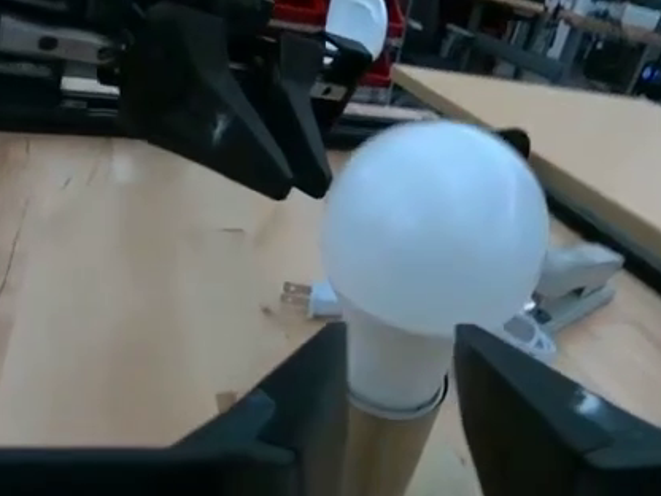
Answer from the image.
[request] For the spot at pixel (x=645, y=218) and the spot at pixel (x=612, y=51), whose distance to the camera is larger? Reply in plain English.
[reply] Of the pair the spot at pixel (x=645, y=218) and the spot at pixel (x=612, y=51), the one farther out is the spot at pixel (x=612, y=51).
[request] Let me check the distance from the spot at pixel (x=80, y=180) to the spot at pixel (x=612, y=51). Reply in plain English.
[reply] The spot at pixel (x=80, y=180) and the spot at pixel (x=612, y=51) sit about 141.8 inches from each other.
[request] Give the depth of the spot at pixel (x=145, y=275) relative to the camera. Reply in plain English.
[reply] The distance from the camera to the spot at pixel (x=145, y=275) is 12.0 inches.
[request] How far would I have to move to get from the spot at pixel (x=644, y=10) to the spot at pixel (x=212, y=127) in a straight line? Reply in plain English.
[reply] Measured in 3D, the distance from the spot at pixel (x=644, y=10) to the spot at pixel (x=212, y=127) is 132.9 inches.
